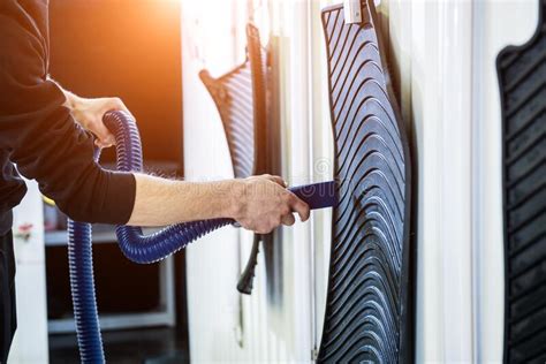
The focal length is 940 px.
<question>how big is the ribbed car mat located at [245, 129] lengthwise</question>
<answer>about 0.66 m</answer>
